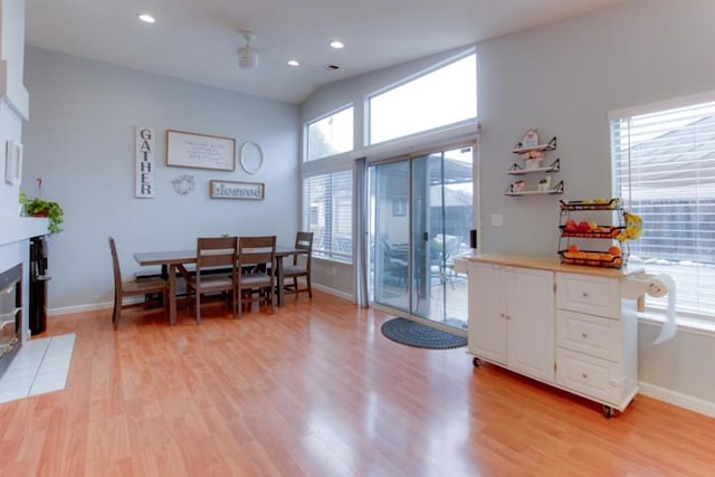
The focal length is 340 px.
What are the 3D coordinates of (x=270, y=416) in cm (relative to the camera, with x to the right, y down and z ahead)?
(-53, 109, 212)

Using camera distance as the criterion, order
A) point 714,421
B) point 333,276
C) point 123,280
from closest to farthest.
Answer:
point 714,421 < point 123,280 < point 333,276

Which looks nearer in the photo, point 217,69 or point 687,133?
point 687,133

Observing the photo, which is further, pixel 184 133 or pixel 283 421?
pixel 184 133

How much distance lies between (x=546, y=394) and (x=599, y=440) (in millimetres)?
508

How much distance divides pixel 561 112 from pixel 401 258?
2.29 m

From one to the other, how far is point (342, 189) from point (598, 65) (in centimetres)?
344

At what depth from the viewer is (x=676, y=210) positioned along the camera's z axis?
2.26 meters

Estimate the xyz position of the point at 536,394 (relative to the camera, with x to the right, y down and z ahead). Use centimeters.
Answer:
(125, 109, 240)

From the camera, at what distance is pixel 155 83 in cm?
480

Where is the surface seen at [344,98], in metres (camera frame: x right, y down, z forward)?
(-0.19, -2.08, 5.13)

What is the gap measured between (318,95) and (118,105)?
9.21 feet

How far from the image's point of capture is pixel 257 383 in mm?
2543

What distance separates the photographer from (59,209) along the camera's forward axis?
404cm

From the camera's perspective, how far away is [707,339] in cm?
213

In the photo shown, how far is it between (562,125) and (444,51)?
159cm

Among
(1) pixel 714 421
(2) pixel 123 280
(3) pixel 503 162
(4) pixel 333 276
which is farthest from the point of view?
(4) pixel 333 276

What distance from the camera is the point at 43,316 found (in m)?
3.61

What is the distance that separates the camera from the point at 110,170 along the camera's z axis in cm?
453

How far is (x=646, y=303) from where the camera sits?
2.43m

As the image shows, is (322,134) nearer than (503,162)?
No

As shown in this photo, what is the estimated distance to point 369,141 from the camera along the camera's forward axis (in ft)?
15.7

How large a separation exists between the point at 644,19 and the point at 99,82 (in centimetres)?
568
